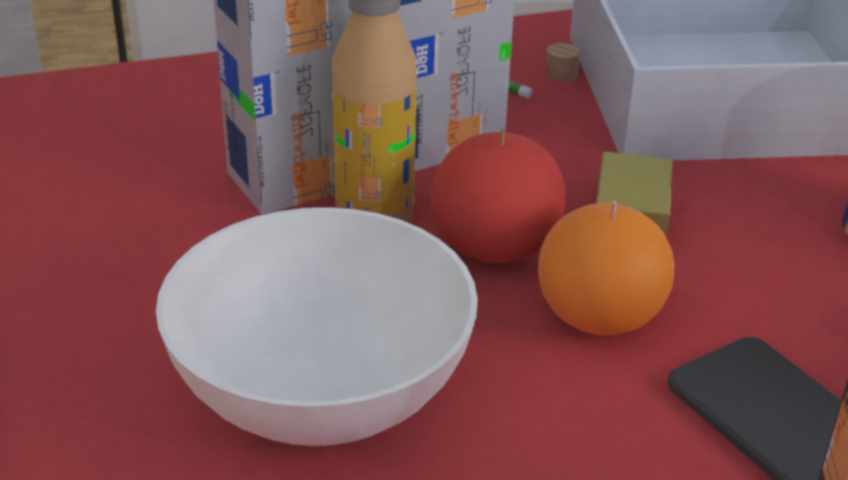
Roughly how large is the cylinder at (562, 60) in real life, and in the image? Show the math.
Real size: about 3.1 cm
Edges: (560, 81), (564, 43)
Size in pixels = sqrt((564 - 560)^2 + (81 - 43)^2) = 38 px
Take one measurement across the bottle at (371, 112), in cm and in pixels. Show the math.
Real size: about 4.9 cm
Edges: (333, 112), (415, 112)
Size in pixels = 415 - 333 = 82 px
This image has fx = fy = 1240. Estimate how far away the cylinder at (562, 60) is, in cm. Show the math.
Depth = focal length * real size / size in pixels = 1240 * 3.1 / 38 = 101.2 cm
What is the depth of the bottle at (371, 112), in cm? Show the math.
Depth = focal length * real size / size in pixels = 1240 * 4.9 / 82 = 74.1 cm
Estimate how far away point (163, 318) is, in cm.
60.7
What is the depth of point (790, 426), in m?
0.633
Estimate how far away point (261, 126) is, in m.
0.756
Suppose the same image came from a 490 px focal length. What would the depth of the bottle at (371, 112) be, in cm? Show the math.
Depth = focal length * real size / size in pixels = 490 * 4.9 / 82 = 29.3 cm
